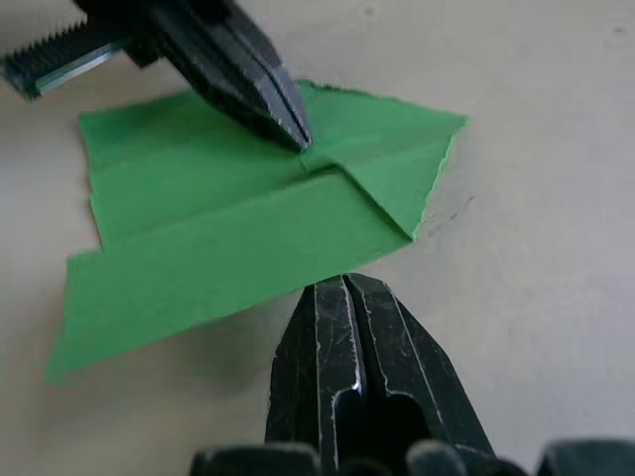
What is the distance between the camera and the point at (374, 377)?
The point at (374, 377) sits about 2.4 inches away.
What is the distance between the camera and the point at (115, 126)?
The point at (115, 126) sits about 6.4 inches away.
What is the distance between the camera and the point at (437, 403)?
The point at (437, 403) sits about 2.3 inches away.
